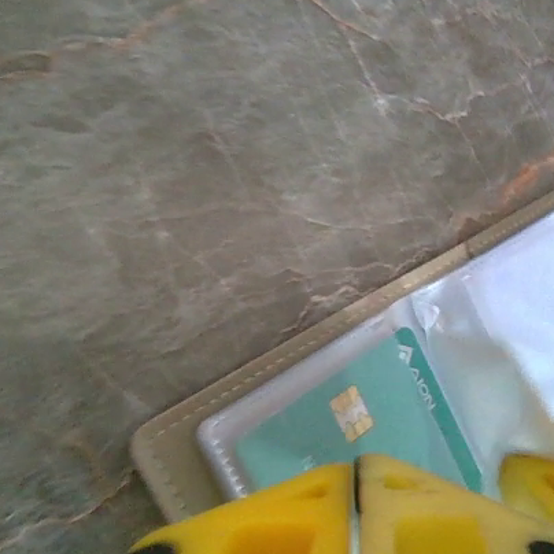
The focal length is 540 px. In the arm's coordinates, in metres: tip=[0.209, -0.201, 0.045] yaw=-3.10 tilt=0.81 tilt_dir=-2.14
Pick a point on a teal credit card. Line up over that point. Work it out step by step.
Teal credit card: pixel (309, 435)
Spot straight below the gripper: (283, 463)
Gap right in the picture ≈ 0.006 m
Gap up in the picture ≈ 0.006 m
Picture right, in the arm's axes = (cos(yaw), sin(yaw)) = (cos(-3.10), sin(-3.10)) = (-0.999, -0.042)
Picture up, in the arm's axes = (-sin(yaw), cos(yaw)) = (0.042, -0.999)
Move = gap right * picture right + gap up * picture up = 0.006 * (-0.999, -0.042) + 0.006 * (0.042, -0.999) = (-0.006, -0.006) m
New position = tip + move = (0.209, -0.201) + (-0.006, -0.006) = (0.203, -0.207) m
Length of the move = sqrt((-0.006)^2 + (-0.006)^2) = 0.008 m
Lined up before moving (within 0.02 m)? 0.008 < 0.02, so yes
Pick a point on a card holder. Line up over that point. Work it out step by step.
Card holder: pixel (165, 455)
Spot straight below the gripper: (283, 463)
Gap right in the picture ≈ -0.025 m
Gap up in the picture ≈ 0.003 m
Picture right, in the arm's axes = (cos(yaw), sin(yaw)) = (cos(-3.10), sin(-3.10)) = (-0.999, -0.042)
Picture up, in the arm's axes = (-sin(yaw), cos(yaw)) = (0.042, -0.999)
Move = gap right * picture right + gap up * picture up = -0.025 * (-0.999, -0.042) + 0.003 * (0.042, -0.999) = (0.025, -0.002) m
New position = tip + move = (0.209, -0.201) + (0.025, -0.002) = (0.234, -0.203) m
Length of the move = sqrt(0.025^2 + (-0.002)^2) = 0.025 m
Lined up before moving (within 0.02 m)? 0.025 >= 0.02, so no
